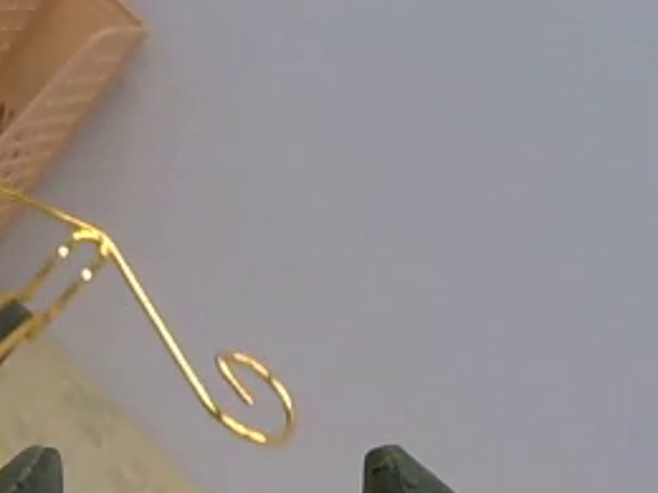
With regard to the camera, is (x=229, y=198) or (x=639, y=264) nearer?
(x=639, y=264)

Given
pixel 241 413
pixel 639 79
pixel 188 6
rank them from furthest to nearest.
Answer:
pixel 241 413
pixel 188 6
pixel 639 79

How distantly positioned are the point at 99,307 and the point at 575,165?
0.41m

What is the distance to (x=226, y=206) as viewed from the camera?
820 mm

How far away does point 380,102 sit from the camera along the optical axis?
2.537 ft

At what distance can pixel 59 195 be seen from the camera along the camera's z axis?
2.805 ft

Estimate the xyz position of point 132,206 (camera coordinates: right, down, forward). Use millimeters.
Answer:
(-167, -34, 840)

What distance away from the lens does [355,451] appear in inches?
32.93

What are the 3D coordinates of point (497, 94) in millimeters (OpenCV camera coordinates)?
(119, -108, 750)

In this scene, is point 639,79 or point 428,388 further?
point 428,388

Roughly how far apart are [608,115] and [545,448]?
260 mm

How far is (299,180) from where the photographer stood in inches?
31.56

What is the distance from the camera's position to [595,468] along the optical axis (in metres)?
0.79

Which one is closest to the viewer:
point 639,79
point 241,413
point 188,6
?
point 639,79

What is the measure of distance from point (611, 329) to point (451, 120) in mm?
196

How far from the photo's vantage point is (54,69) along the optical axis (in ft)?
2.69

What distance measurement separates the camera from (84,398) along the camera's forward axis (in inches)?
33.69

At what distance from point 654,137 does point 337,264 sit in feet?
0.81

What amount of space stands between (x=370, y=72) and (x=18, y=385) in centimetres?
37.9

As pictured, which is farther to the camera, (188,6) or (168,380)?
(168,380)

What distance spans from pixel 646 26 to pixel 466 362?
274 millimetres

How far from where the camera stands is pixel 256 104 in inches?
31.38

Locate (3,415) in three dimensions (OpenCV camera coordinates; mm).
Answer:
(-259, 134, 763)
